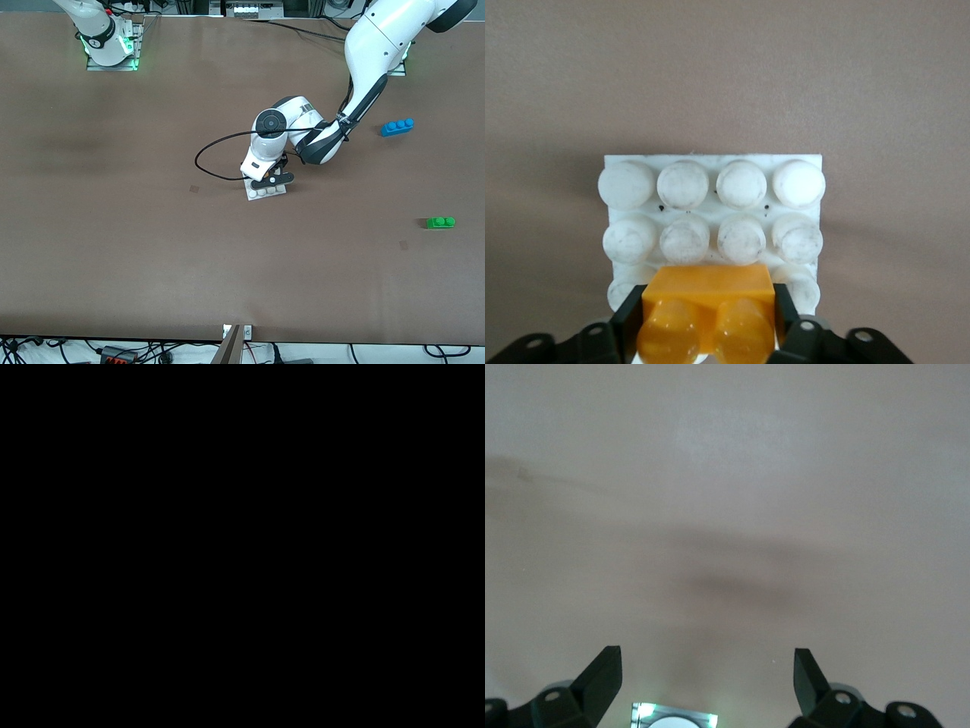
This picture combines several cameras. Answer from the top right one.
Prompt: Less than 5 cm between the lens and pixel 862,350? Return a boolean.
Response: false

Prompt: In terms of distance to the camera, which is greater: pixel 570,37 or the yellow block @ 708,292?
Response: pixel 570,37

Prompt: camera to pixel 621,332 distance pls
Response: about 11.9 cm

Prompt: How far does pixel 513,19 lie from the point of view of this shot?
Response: about 16.2 cm

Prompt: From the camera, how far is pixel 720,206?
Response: about 17.3 cm

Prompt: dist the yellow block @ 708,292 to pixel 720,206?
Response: about 5.3 cm

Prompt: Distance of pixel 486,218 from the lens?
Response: about 18.0 cm

